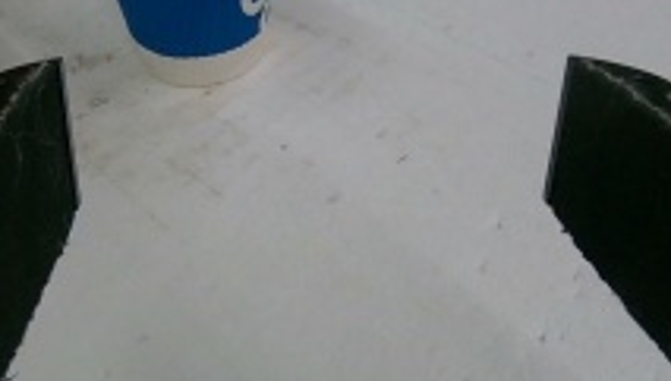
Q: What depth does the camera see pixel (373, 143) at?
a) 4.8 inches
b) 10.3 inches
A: b) 10.3 inches
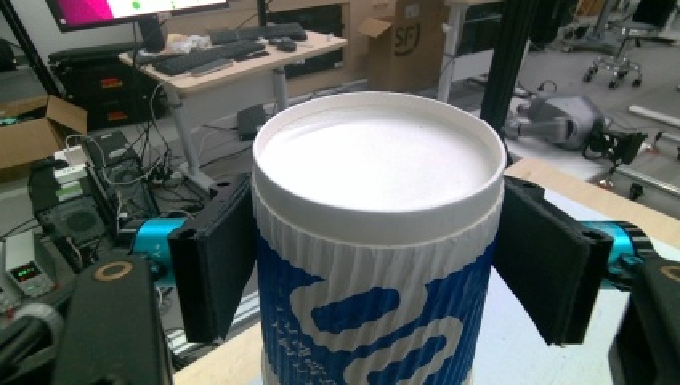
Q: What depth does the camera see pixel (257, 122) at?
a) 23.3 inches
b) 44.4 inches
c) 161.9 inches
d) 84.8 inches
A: d) 84.8 inches
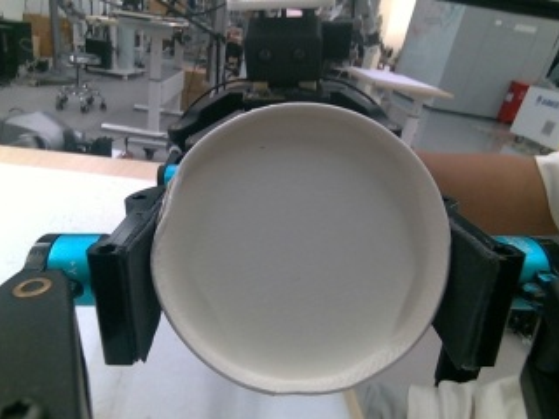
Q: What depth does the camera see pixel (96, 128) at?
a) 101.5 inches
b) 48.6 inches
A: a) 101.5 inches
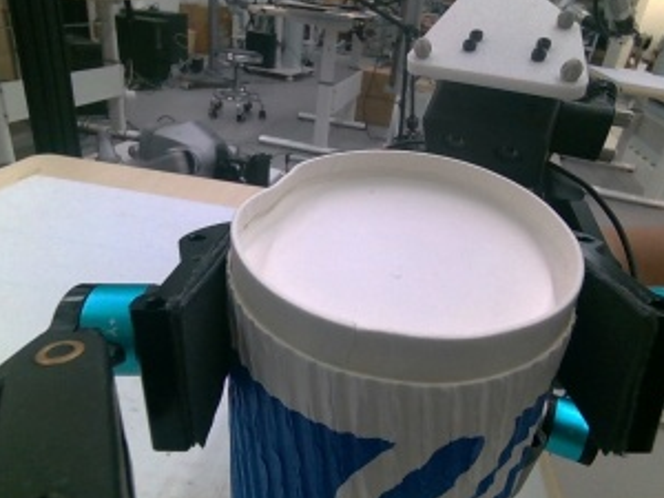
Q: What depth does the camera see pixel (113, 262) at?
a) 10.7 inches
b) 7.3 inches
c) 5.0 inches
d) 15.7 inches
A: d) 15.7 inches
